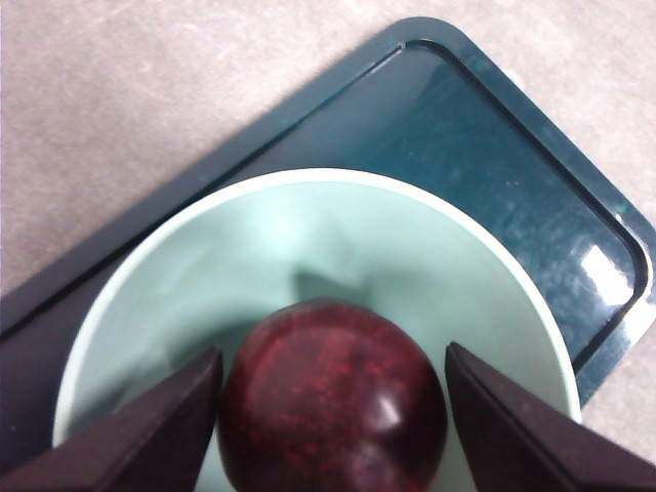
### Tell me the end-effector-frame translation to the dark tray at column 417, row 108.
right: 1.3 inches; up: 2.2 inches; forward: 3.9 inches

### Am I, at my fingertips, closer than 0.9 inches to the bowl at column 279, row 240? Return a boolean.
false

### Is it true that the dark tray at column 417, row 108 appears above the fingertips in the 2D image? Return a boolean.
true

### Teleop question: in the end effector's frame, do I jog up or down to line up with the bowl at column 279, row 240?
up

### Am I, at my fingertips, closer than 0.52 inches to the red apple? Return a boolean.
false

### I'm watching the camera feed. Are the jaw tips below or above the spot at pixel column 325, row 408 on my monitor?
above

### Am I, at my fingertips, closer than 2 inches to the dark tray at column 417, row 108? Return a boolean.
false

